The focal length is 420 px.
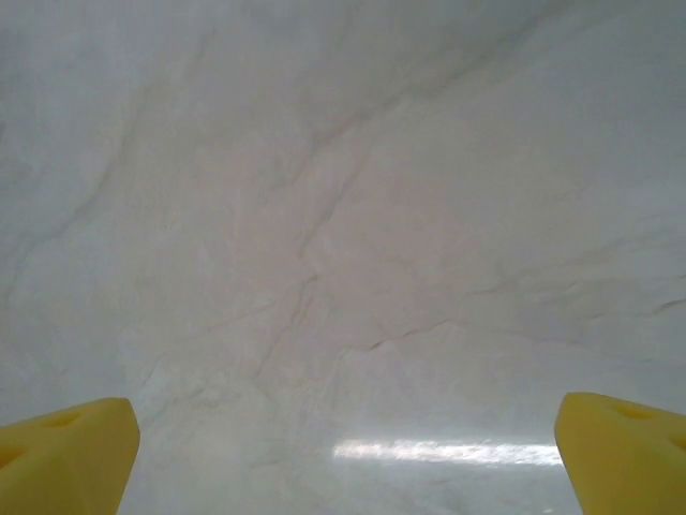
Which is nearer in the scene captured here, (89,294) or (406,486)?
(406,486)

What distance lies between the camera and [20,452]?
2.72 inches

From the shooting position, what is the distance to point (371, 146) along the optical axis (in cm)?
23.2

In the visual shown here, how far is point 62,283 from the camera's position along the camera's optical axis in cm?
36.8

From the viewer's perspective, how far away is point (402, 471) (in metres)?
0.241

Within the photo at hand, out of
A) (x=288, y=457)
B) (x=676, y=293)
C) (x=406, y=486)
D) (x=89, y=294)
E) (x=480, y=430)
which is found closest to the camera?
(x=676, y=293)

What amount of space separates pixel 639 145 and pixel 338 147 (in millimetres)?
144

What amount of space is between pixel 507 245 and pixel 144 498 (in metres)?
0.348

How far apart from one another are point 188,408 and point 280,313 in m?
0.116

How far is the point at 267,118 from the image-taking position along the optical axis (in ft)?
0.852

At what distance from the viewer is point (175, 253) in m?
0.305

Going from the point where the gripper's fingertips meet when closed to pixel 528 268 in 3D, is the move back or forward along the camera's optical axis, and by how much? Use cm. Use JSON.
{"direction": "forward", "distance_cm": 11.0}

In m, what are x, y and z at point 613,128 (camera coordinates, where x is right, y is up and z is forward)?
(0.120, 0.057, 0.182)

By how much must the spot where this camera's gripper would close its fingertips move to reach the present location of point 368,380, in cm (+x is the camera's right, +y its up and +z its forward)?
(1.6, -3.6, 15.3)

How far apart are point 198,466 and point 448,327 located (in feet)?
0.727

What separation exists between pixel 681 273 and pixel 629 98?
0.078m

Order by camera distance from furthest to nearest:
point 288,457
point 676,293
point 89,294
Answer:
point 89,294, point 288,457, point 676,293

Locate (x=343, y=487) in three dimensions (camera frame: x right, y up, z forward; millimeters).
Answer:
(3, -142, 260)

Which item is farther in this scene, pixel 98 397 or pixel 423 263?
pixel 98 397

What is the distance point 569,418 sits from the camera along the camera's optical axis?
0.290ft

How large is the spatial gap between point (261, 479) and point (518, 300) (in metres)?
0.210

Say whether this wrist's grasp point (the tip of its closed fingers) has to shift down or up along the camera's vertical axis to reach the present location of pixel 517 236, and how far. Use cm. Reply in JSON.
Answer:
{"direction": "up", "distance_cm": 4.6}

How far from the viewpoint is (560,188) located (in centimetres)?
19.4

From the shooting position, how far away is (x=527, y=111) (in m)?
0.196

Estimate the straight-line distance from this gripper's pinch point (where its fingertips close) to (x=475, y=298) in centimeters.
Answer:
14.1

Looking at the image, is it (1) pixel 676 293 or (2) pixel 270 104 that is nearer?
(1) pixel 676 293

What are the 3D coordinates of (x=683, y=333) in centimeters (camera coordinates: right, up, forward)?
(14.8, -3.2, 17.8)
